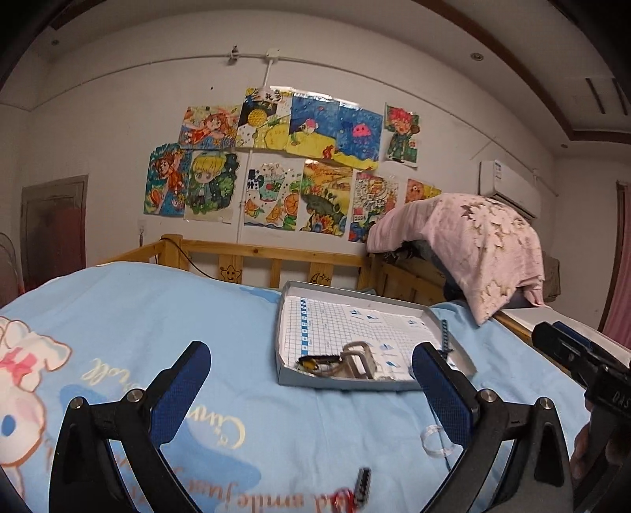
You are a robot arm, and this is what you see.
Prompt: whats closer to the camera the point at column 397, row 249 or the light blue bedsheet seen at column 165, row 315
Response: light blue bedsheet seen at column 165, row 315

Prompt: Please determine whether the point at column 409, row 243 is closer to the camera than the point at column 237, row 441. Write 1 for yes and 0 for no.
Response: 0

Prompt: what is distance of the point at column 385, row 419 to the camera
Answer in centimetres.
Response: 26.3

